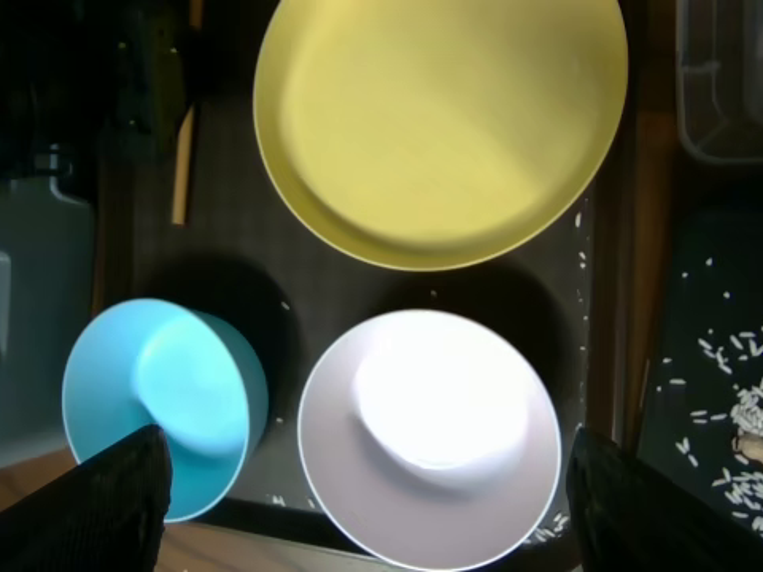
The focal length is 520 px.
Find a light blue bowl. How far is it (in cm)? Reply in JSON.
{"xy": [156, 350], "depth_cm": 32.0}
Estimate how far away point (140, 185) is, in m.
0.32
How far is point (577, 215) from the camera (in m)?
0.25
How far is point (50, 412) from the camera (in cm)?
32.1
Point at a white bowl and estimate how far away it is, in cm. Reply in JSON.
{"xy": [439, 502], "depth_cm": 26.2}
